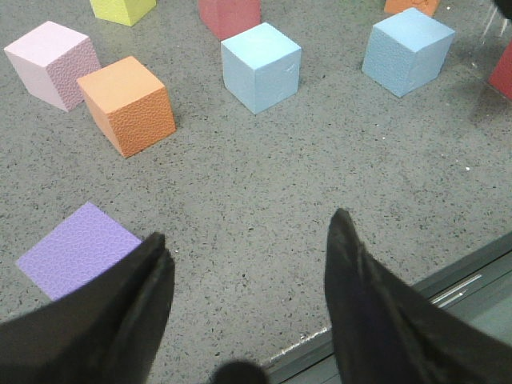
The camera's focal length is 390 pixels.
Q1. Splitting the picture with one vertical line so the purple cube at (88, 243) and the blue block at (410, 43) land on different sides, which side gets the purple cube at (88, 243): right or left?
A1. Left.

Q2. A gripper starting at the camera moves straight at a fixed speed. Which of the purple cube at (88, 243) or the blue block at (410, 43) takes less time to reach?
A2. The purple cube.

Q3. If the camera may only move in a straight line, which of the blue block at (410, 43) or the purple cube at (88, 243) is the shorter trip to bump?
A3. The purple cube.

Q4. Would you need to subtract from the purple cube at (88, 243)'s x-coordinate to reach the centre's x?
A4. No.

